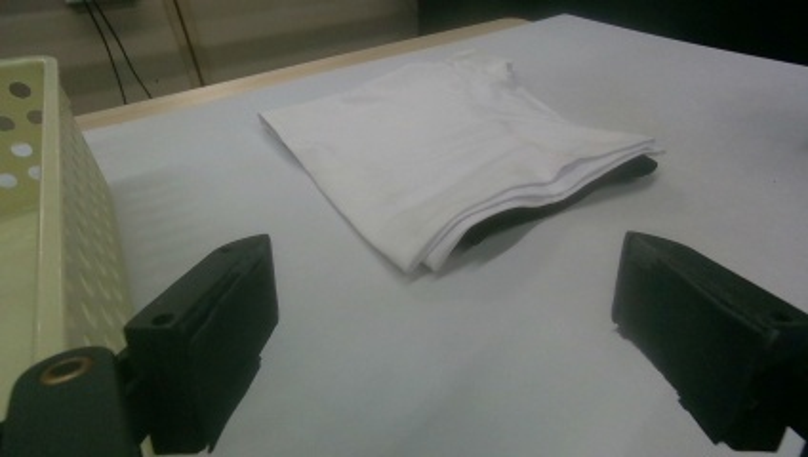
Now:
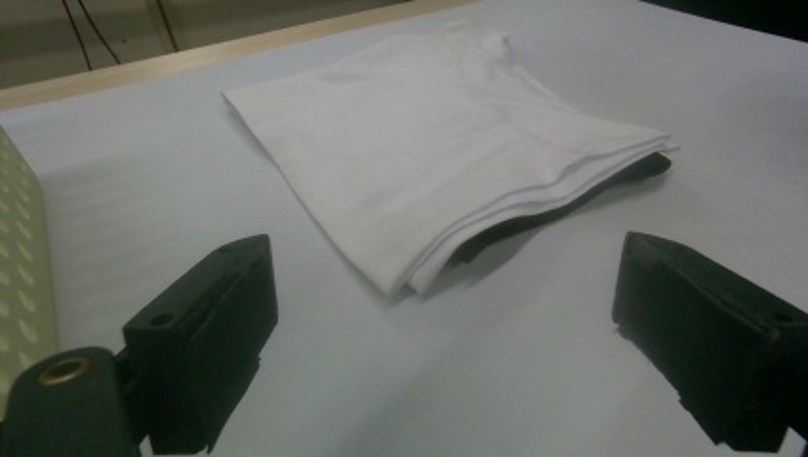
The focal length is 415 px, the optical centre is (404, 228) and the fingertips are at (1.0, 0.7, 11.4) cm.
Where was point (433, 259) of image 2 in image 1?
[445, 241]
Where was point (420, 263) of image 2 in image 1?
[434, 245]
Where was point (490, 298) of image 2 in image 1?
[496, 275]
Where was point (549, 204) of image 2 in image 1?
[548, 199]
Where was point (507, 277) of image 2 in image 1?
[511, 258]
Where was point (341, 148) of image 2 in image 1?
[364, 157]
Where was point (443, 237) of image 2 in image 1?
[453, 222]
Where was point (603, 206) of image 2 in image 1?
[597, 202]
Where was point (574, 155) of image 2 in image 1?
[568, 157]
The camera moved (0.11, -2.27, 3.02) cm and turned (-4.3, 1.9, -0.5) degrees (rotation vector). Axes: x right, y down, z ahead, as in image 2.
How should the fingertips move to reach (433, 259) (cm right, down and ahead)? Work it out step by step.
Same point in image 1: (445, 241)
Lens distortion: small
With the camera's turn undone = (445, 241) rotated by (4.3, -1.9, 0.5) degrees = (431, 210)
Shift in y = 210 - 259 = -49 px
Pixels from centre = 210 - 228 = -18 px
Depth = (focal length × move down - pixels from centre × move ahead) / shift = (415 × (-2.27) - (-18) × 3.02) / (-49) = (-942.05 - (-54.36)) / (-49) = -887.69 / (-49) = 18.1 cm
Right of the camera = (x - centre x) × depth / focal length = (433 - 404) × 18.1 / 415 = 1.3 cm
Down from the camera = (y - centre y) × depth / focal length = (259 - 228) × 18.1 / 415 = 1.4 cm
Offset = (right, down, depth) - fingertips = (1.3, 1.4, 18.1) - (1.0, 0.7, 11.4) = (0.3, 0.7, 6.7) cm
Between the fingers? no
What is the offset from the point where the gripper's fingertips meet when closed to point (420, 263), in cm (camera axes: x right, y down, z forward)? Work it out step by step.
Same point in image 1: (434, 245)
Lens distortion: small
With the camera's turn undone = (434, 245) rotated by (4.3, -1.9, 0.5) degrees = (420, 214)
Shift in y = 214 - 263 = -49 px
Pixels from centre = 214 - 228 = -14 px
Depth = (focal length × move down - pixels from centre × move ahead) / shift = (415 × (-2.27) - (-14) × 3.02) / (-49) = (-942.05 - (-42.28)) / (-49) = -899.77 / (-49) = 18.4 cm
Right of the camera = (x - centre x) × depth / focal length = (420 - 404) × 18.4 / 415 = 0.7 cm
Down from the camera = (y - centre y) × depth / focal length = (263 - 228) × 18.4 / 415 = 1.6 cm
Offset = (right, down, depth) - fingertips = (0.7, 1.6, 18.4) - (1.0, 0.7, 11.4) = (-0.3, 0.9, 7.0) cm
Between the fingers? no
